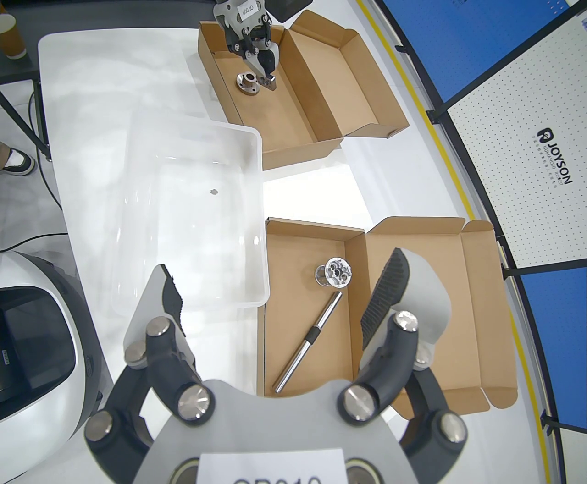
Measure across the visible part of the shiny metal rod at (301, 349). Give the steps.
Physical span ≈ 21.5 cm
Edge pixels: (275, 391), (340, 291)
Apparent span = √((340 - 275)² + (391 - 291)²) = 119 px
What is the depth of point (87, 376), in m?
0.59
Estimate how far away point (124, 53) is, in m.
0.42
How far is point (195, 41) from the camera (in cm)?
48.4
